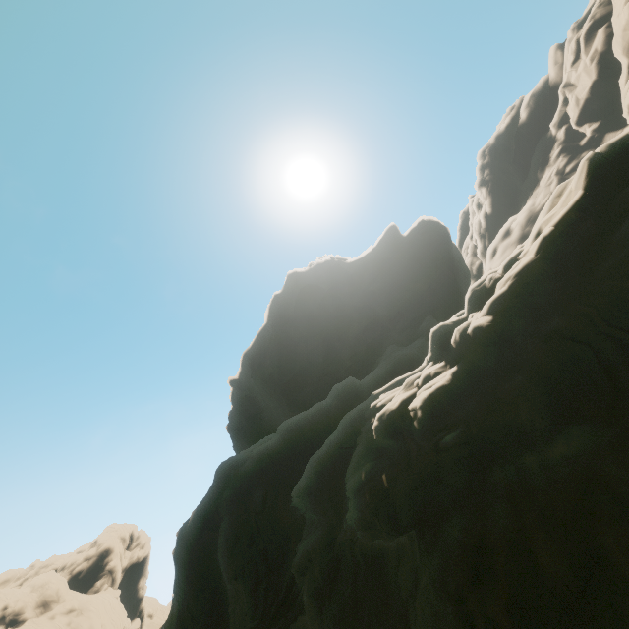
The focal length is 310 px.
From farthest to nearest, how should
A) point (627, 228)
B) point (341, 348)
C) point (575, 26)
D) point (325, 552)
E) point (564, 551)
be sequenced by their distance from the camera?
point (575, 26)
point (341, 348)
point (325, 552)
point (627, 228)
point (564, 551)

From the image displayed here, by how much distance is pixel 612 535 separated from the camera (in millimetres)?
7863

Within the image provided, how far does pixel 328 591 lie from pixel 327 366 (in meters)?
25.1

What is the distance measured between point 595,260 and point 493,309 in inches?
128

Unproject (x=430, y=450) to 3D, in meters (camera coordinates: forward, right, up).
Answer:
(11.98, 4.44, -5.18)

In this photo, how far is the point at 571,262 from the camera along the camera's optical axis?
10883mm

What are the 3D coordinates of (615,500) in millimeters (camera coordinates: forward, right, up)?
(8336, 7984, -4936)

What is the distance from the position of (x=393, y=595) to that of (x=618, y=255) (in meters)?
14.5

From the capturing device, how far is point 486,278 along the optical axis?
13.6 meters

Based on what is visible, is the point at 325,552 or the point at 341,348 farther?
the point at 341,348

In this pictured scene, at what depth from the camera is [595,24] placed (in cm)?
5188

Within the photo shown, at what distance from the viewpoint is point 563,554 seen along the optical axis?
8109 millimetres

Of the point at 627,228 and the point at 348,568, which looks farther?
the point at 348,568

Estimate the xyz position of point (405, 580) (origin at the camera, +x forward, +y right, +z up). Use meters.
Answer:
(11.65, 3.37, -9.85)

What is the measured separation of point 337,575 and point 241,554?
8.00m

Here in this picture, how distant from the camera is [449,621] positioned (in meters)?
9.15

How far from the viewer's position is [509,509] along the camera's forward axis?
9.51 m

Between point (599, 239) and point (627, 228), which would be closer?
point (627, 228)

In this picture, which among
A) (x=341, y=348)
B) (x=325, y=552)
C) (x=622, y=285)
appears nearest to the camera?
(x=622, y=285)

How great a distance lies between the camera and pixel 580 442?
32.6ft

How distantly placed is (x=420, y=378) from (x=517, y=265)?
19.7 feet

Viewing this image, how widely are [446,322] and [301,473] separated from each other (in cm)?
1505

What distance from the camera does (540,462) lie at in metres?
10.1
